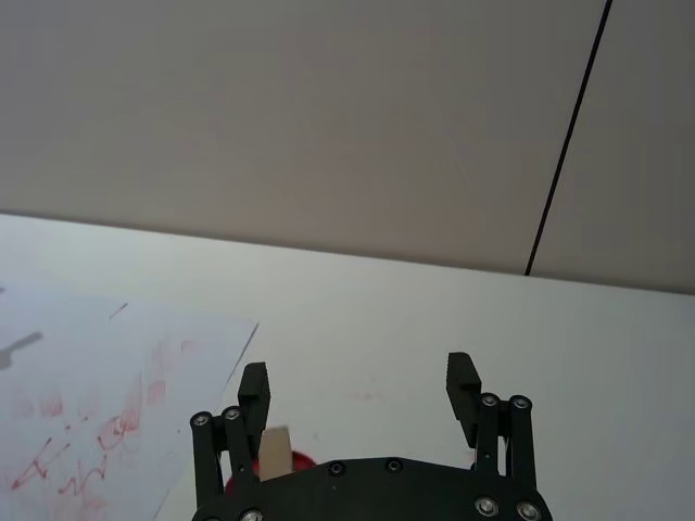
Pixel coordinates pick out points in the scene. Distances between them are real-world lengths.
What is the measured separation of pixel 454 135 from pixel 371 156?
0.082m

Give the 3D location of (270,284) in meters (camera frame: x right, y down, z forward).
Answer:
(-0.075, 0.023, 0.405)

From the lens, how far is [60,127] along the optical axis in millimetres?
459

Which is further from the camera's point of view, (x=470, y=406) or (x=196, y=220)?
(x=196, y=220)

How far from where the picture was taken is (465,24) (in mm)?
349

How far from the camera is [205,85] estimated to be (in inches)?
16.09

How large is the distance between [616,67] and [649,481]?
0.317 meters

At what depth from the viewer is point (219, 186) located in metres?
0.469

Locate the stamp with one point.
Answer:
(276, 446)

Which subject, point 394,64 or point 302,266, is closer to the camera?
point 394,64

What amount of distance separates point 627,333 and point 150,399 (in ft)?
1.336

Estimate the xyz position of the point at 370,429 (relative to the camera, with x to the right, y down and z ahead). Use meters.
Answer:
(0.015, 0.121, 0.304)

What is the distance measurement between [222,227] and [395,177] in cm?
21.0

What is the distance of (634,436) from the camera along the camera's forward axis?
0.312m

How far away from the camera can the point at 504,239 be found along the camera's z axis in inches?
17.95

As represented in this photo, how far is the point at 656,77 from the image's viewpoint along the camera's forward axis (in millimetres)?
347

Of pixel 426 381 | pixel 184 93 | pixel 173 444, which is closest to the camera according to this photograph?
pixel 173 444

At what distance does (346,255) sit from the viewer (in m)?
0.445
